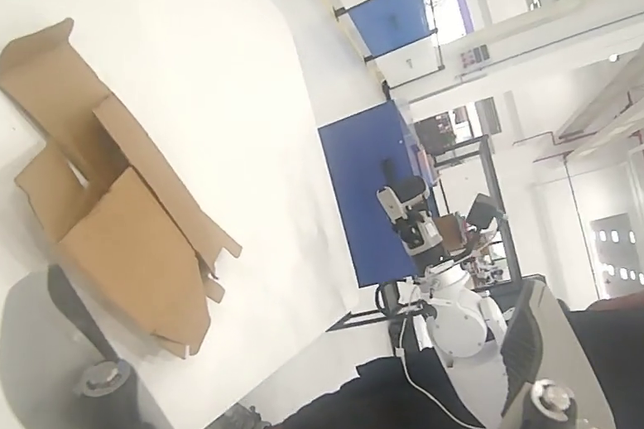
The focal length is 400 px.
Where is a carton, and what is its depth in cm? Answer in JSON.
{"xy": [120, 202], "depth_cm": 26.7}
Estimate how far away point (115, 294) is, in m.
0.248
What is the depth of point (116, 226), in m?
0.260
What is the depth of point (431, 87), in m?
6.231
